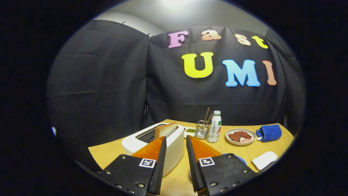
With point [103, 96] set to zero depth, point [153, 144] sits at -0.483 meters.
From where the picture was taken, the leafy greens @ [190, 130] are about 0.577 meters away.
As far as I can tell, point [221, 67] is 0.714 meters from the camera.
